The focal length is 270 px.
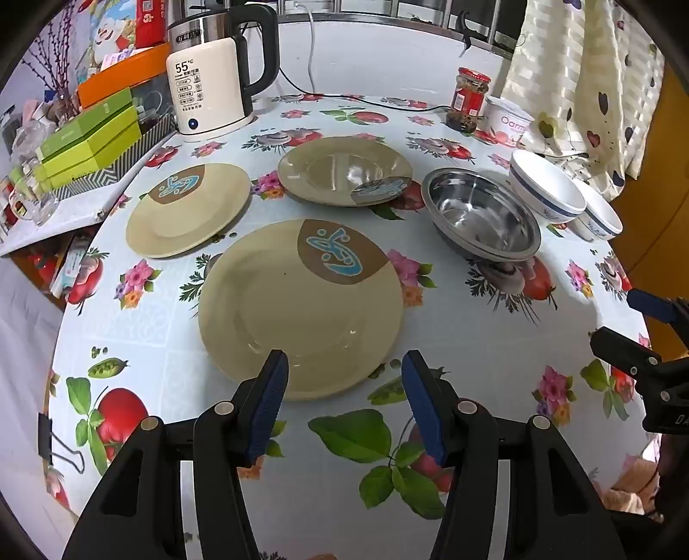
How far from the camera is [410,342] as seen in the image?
18.3cm

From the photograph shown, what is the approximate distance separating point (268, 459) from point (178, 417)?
0.070 metres

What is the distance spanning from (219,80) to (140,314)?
0.365 metres

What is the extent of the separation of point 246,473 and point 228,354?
0.262 feet

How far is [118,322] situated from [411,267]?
0.882 ft

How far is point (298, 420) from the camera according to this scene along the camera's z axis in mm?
151

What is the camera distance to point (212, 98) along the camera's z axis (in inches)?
11.92

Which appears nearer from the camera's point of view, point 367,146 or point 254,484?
point 254,484

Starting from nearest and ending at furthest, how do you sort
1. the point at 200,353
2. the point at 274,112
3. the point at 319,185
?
the point at 200,353, the point at 319,185, the point at 274,112

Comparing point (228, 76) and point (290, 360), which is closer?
point (290, 360)

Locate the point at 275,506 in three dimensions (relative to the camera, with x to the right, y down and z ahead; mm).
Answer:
(-41, 133, 118)

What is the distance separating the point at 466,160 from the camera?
34.8cm

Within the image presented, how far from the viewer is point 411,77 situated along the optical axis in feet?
1.727

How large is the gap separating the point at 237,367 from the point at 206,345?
0.091 ft

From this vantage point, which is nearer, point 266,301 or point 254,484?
point 254,484

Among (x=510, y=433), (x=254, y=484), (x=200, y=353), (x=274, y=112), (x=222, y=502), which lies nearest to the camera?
(x=222, y=502)

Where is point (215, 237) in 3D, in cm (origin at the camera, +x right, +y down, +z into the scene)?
(-12.2, -5.0, 23.0)

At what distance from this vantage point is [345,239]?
0.712ft

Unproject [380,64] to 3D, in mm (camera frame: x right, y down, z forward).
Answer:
(99, -585, 500)

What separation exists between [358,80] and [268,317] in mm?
681

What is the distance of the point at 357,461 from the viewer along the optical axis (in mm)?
138

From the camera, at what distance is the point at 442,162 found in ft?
1.084

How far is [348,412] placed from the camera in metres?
0.156
